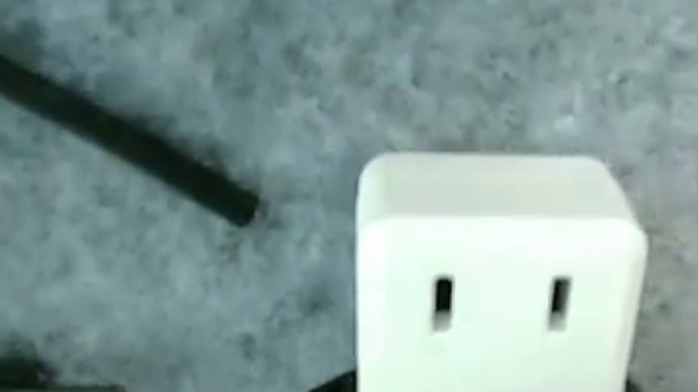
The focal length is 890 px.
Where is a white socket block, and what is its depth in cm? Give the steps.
Position in the image: (497, 262)
Opposite edges: (357, 361), (628, 361)
Size in pixels = 628 - 357 = 271 px
True size ~ 3.2 cm
Distance = focal length * true size / size in pixels = 890 * 3.2 / 271 = 10.5 cm
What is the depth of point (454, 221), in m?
0.10
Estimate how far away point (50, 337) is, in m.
0.12
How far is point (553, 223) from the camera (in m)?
0.10
